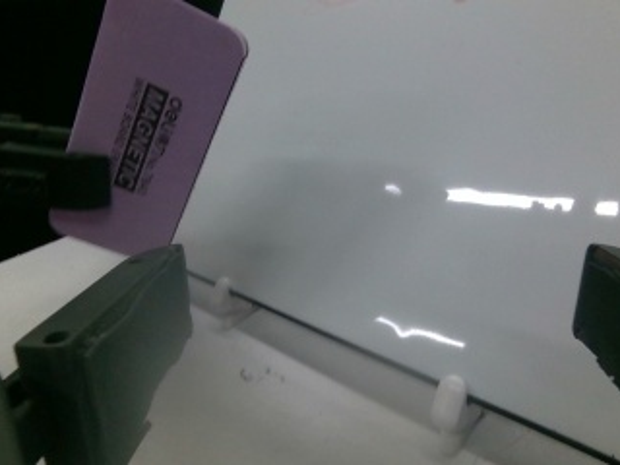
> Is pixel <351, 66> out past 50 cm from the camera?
No.
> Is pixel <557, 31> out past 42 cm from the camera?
No.
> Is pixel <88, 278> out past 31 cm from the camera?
Yes.
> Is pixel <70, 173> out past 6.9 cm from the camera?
Yes.
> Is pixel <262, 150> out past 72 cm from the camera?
No.
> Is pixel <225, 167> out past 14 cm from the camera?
Yes.
